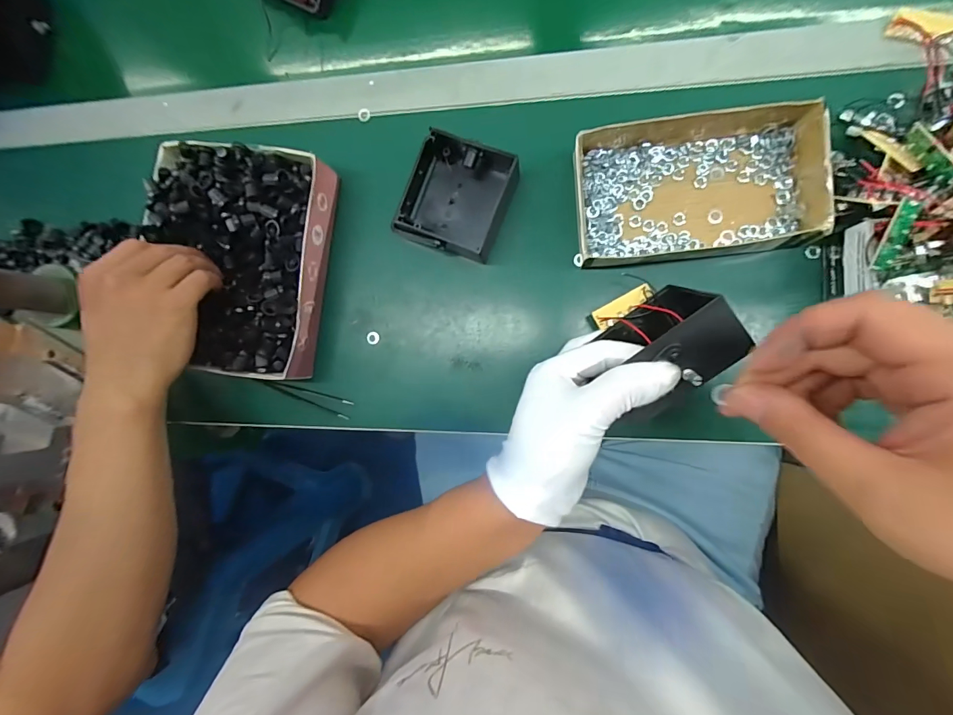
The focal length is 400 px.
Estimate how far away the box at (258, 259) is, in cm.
37.5
